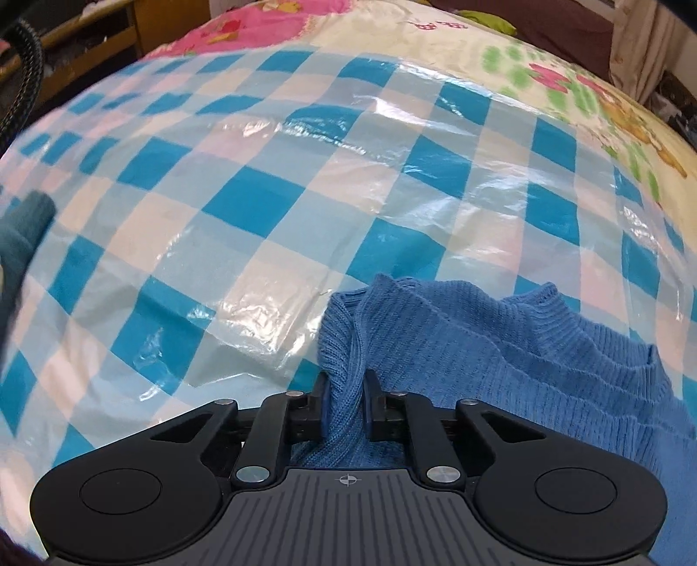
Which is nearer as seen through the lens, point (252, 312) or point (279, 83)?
point (252, 312)

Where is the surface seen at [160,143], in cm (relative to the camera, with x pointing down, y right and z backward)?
(-14.3, -17.2, -23.2)

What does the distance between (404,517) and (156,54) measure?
2.527ft

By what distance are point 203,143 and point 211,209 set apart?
0.276 ft

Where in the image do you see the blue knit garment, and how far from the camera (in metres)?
(501, 348), 0.165 metres

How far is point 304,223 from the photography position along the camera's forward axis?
0.209 metres

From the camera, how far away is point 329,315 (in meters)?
0.157

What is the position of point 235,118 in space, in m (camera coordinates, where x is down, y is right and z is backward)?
(-0.172, -0.108, -0.255)

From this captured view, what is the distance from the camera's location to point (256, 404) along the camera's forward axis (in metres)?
0.156

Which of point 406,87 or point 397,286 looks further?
point 406,87

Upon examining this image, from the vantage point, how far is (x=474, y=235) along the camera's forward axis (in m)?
0.223

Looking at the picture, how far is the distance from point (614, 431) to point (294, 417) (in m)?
0.172

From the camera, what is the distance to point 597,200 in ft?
0.802

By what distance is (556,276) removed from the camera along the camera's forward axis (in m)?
0.206

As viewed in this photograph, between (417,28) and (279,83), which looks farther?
(417,28)

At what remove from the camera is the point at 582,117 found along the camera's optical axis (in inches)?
14.17

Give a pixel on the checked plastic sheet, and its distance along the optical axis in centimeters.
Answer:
[262,183], 22.1 centimeters

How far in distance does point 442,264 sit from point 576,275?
11.4 centimetres

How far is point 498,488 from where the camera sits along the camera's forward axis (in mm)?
48
